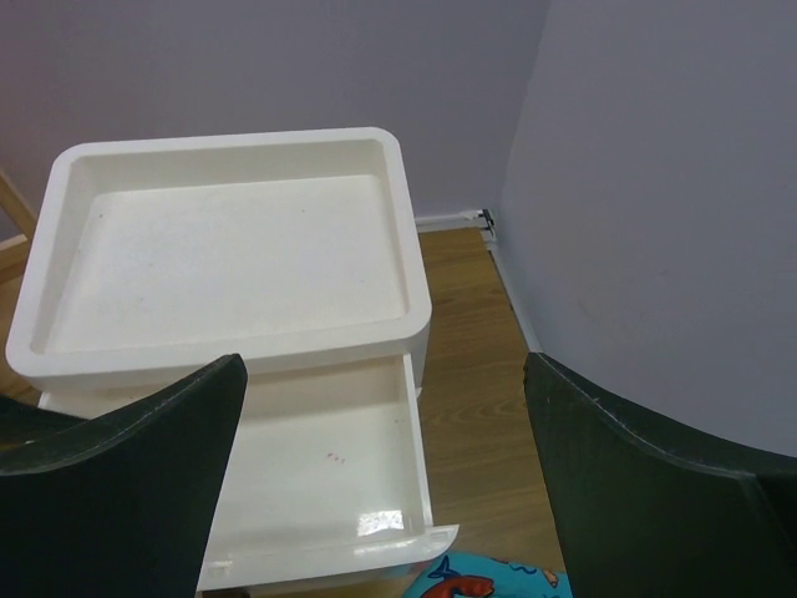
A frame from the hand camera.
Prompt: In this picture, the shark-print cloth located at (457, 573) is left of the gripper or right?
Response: Right.

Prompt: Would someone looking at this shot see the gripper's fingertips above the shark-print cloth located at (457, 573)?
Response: Yes.

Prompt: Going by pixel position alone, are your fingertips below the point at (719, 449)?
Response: No.

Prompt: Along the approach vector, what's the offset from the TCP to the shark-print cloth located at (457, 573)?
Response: 1.5 centimetres.

